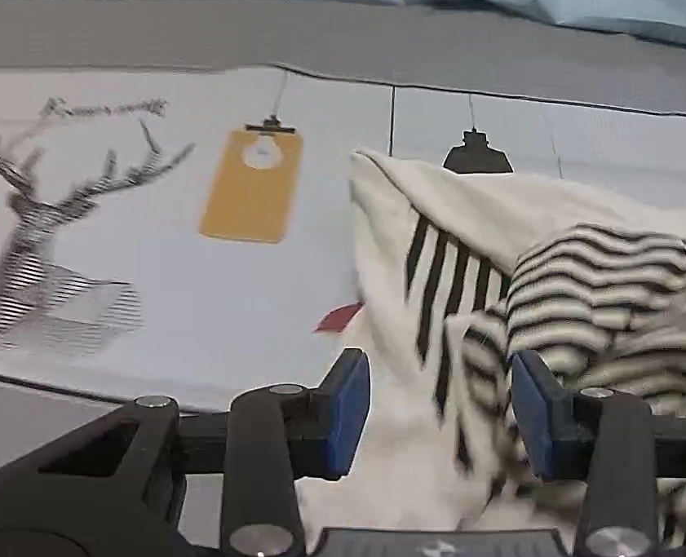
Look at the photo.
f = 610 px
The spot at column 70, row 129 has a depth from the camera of 47.8 cm.
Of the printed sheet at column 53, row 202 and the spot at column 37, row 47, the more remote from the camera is the spot at column 37, row 47.
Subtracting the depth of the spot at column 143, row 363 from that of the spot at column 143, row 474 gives -27.1 cm.
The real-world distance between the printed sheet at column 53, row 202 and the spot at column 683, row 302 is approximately 44.1 cm.
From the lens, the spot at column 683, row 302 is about 31.7 cm away.
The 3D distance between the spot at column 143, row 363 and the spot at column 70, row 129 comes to 24.7 cm.
